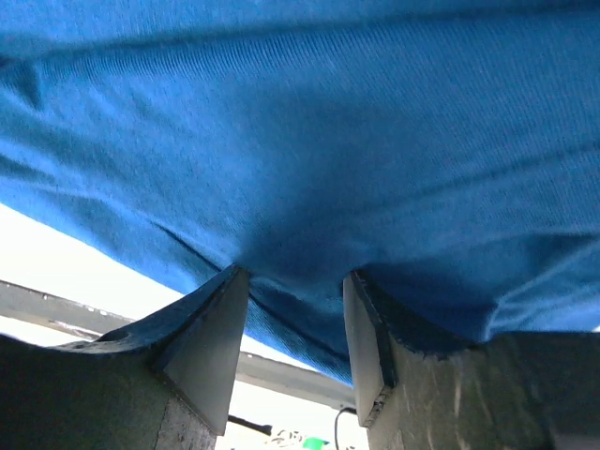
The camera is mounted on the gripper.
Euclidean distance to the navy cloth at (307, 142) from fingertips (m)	0.066
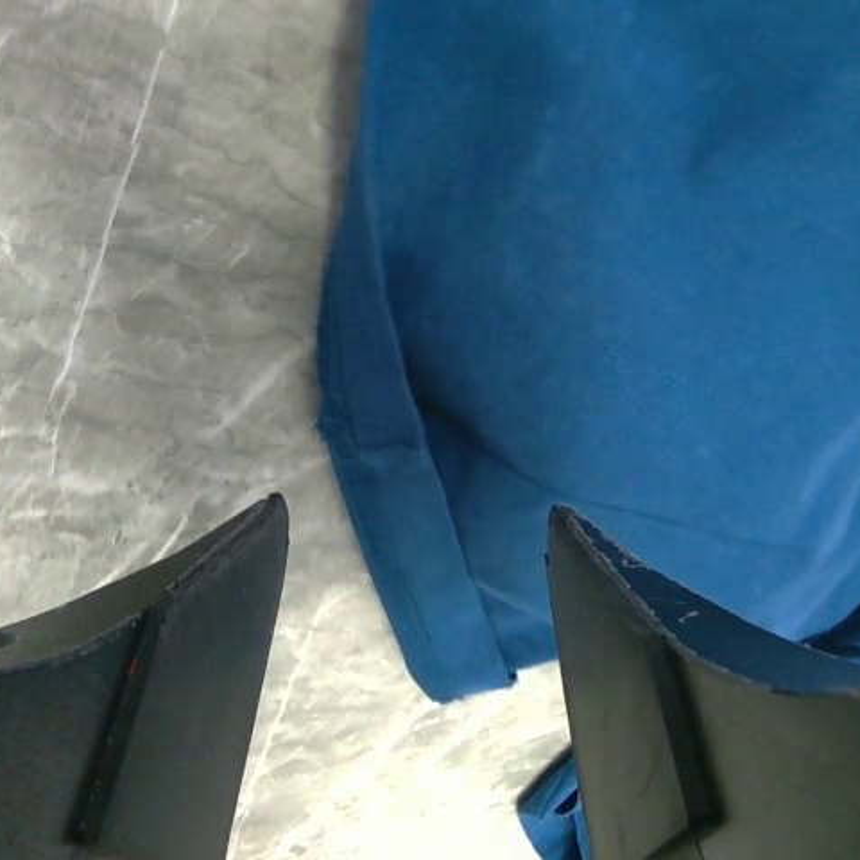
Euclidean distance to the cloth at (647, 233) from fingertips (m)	0.097
